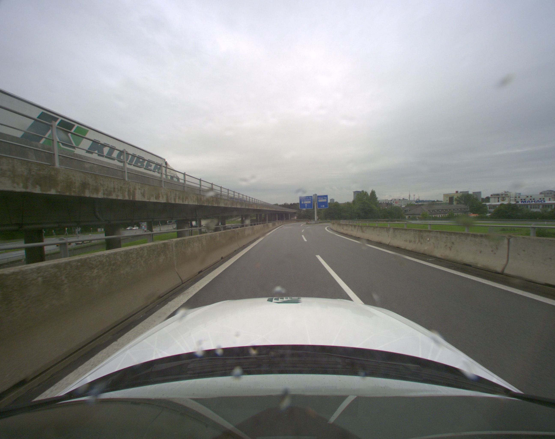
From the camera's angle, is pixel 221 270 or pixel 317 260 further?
pixel 317 260

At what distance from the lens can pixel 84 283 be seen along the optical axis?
8.66 feet

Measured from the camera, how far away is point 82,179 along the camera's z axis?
230 inches

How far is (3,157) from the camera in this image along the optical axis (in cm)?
435

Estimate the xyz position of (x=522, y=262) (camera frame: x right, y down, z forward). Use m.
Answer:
(5.91, 1.07, 5.09)

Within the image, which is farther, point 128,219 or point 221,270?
point 128,219

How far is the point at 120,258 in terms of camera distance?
2079 cm

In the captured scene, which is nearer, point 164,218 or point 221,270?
point 221,270

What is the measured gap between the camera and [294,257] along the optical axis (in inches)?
332

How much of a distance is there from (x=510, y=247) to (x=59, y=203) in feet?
49.8

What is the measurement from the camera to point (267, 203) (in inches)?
2194

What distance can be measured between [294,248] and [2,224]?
424 inches

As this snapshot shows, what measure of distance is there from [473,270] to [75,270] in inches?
1913

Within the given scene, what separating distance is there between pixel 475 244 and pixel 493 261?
732 millimetres

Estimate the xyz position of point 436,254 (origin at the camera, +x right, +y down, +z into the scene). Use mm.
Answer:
(5835, 1330, 7795)

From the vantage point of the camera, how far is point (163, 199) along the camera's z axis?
971 cm

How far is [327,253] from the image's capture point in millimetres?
9130

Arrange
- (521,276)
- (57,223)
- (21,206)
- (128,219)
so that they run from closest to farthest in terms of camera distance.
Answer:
(521,276)
(21,206)
(57,223)
(128,219)

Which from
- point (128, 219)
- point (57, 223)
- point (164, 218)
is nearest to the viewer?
point (57, 223)

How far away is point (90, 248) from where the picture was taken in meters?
50.8

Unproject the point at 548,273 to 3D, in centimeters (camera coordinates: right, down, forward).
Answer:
(583, 119, 453)

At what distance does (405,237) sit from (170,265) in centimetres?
1016

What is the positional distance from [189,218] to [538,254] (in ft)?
58.8
